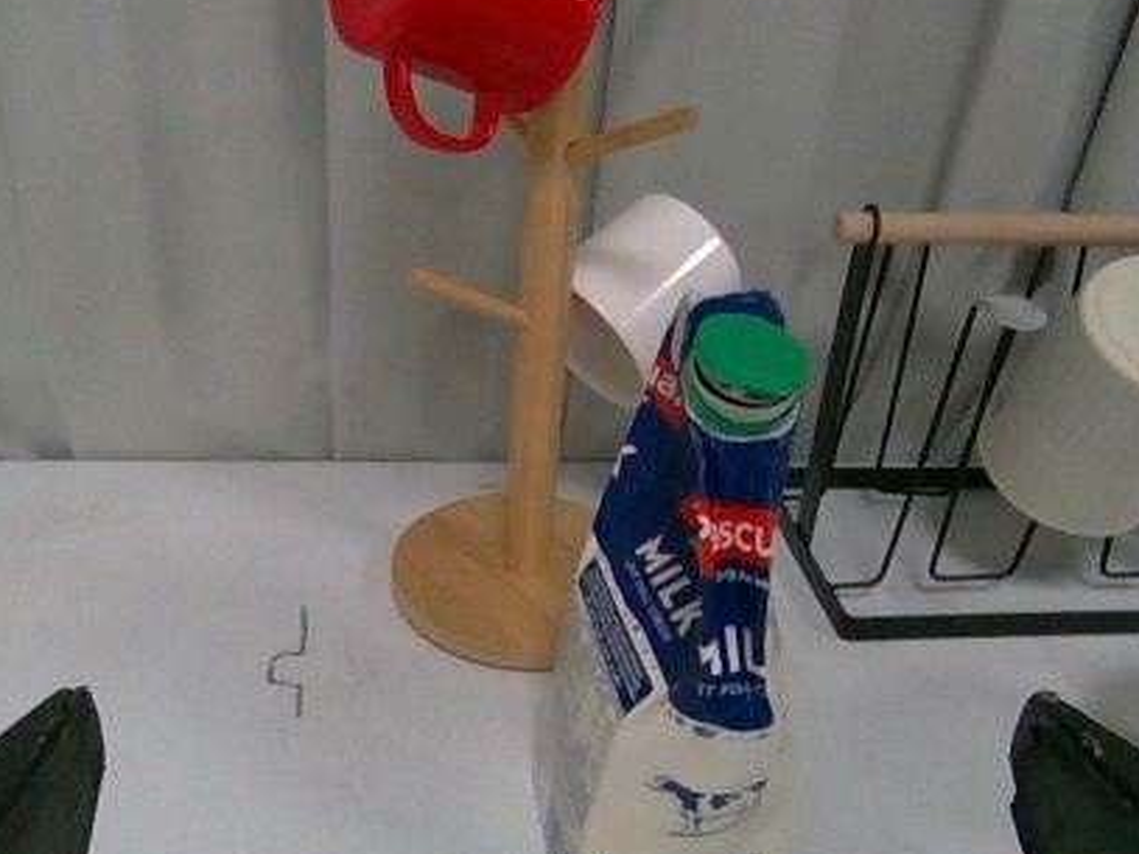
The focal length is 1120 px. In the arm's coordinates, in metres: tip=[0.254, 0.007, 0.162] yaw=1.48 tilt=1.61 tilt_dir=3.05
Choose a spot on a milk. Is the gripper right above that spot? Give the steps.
Milk: pixel (673, 648)
Spot straight below the gripper: below the picture
Error right in the picture ≈ 0.064 m
Error up in the picture ≈ 0.173 m
Picture right, in the arm's axes = (cos(yaw), sin(yaw)) = (cos(1.48), sin(1.48)) = (0.091, 0.996)
Picture up, in the arm's axes = (-sin(yaw), cos(yaw)) = (-0.996, 0.091)
Move = error right × picture right + error up × picture up = 0.064 × (0.091, 0.996) + 0.173 × (-0.996, 0.091) = (-0.166, 0.079) m
New position = tip + move = (0.254, 0.007) + (-0.166, 0.079) = (0.088, 0.086) m
Distance to move = √((-0.166)² + 0.079²) = 0.184 m
Lined up (within 0.02 m)? 0.184 ≥ 0.02, so no
